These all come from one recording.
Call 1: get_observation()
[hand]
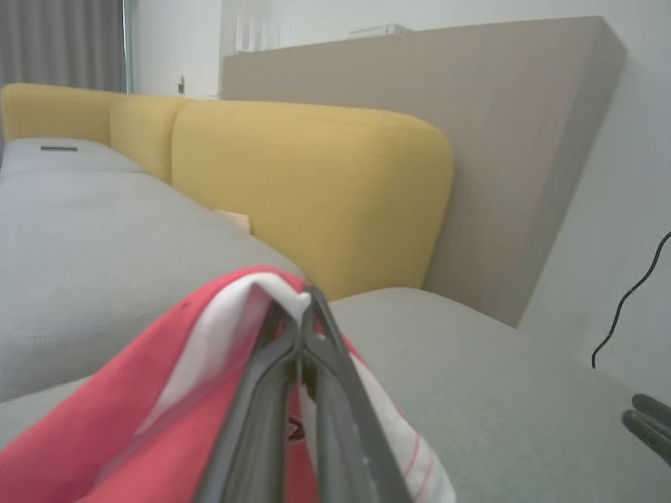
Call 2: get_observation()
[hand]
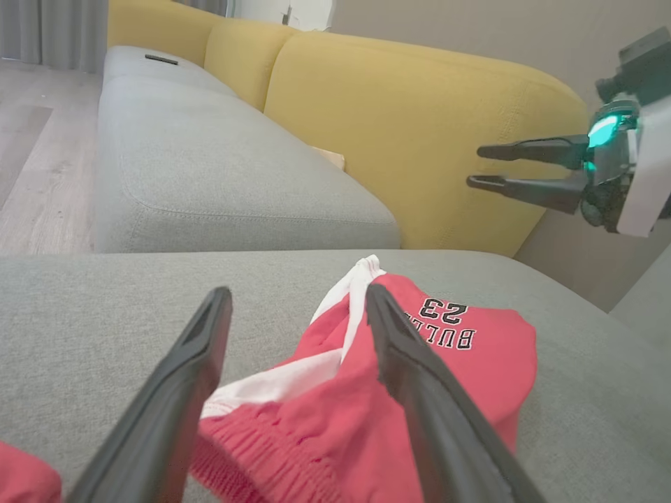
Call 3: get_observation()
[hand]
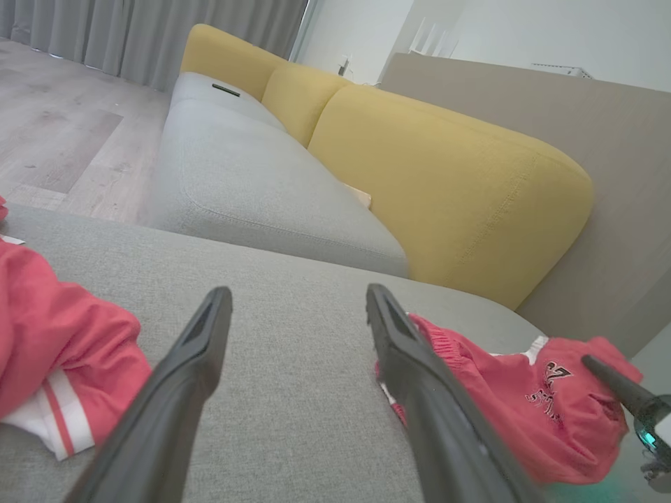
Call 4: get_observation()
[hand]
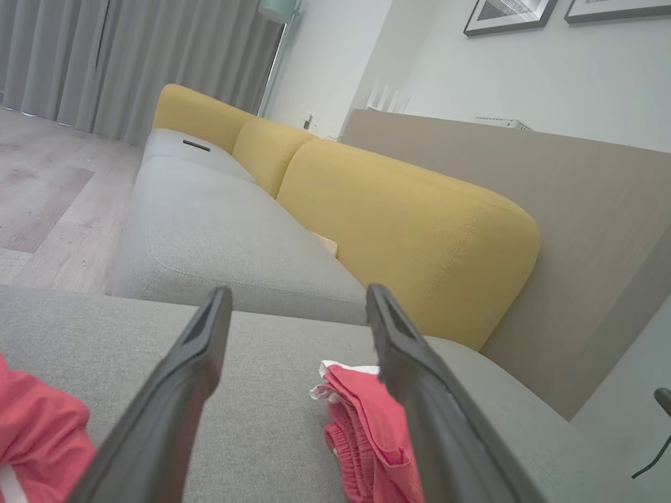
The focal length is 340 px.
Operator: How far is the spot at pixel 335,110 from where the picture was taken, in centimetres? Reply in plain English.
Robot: The distance from the camera to the spot at pixel 335,110 comes out to 207.5 centimeters.
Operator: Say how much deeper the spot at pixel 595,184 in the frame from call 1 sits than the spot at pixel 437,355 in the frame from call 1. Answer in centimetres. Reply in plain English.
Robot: Measured from the camera, the spot at pixel 595,184 in the frame from call 1 sits behind the spot at pixel 437,355 in the frame from call 1 by 43.7 centimeters.
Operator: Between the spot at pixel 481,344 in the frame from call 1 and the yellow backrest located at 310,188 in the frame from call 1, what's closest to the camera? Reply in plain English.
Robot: Comparing how far the spot at pixel 481,344 in the frame from call 1 and the yellow backrest located at 310,188 in the frame from call 1 are from the camera, the nearer is the spot at pixel 481,344 in the frame from call 1.
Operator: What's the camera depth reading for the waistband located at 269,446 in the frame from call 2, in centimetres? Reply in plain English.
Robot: The distance from the camera to the waistband located at 269,446 in the frame from call 2 is 10.6 centimeters.
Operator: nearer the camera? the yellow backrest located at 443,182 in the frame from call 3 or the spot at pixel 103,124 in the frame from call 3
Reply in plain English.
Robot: In the depth comparison of the yellow backrest located at 443,182 in the frame from call 3 and the spot at pixel 103,124 in the frame from call 3, the closer one is the yellow backrest located at 443,182 in the frame from call 3.
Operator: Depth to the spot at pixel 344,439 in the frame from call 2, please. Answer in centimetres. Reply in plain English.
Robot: From where the picture was taken, the spot at pixel 344,439 in the frame from call 2 is about 11.9 centimeters away.
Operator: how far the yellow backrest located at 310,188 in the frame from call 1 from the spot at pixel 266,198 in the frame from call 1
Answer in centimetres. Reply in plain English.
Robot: The distance from the yellow backrest located at 310,188 in the frame from call 1 to the spot at pixel 266,198 in the frame from call 1 is 18.1 centimeters.
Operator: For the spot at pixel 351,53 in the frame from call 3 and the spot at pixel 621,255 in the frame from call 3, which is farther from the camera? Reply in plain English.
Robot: Depth comparison of the spot at pixel 351,53 in the frame from call 3 and the spot at pixel 621,255 in the frame from call 3: the farther is the spot at pixel 351,53 in the frame from call 3.
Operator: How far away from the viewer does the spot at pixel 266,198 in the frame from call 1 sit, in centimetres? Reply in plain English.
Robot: Looking through the camera, the spot at pixel 266,198 in the frame from call 1 is about 90.4 centimeters away.
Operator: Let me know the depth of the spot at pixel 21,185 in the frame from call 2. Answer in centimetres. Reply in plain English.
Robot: The distance from the camera to the spot at pixel 21,185 in the frame from call 2 comes out to 95.8 centimeters.
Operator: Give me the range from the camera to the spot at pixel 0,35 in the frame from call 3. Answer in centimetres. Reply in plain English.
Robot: The scene depth at the spot at pixel 0,35 in the frame from call 3 is 244.5 centimeters.
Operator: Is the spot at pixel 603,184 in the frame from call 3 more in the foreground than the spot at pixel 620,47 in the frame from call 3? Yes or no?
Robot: yes
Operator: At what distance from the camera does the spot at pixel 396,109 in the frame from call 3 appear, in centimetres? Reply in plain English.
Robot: The scene depth at the spot at pixel 396,109 in the frame from call 3 is 115.1 centimeters.
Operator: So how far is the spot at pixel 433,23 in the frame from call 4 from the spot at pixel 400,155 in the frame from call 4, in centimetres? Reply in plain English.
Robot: From the spot at pixel 433,23 in the frame from call 4 to the spot at pixel 400,155 in the frame from call 4 it is 97.7 centimeters.
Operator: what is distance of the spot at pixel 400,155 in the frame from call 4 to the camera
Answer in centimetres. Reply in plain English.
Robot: The distance between the lens and the spot at pixel 400,155 in the frame from call 4 is 150.3 centimeters.
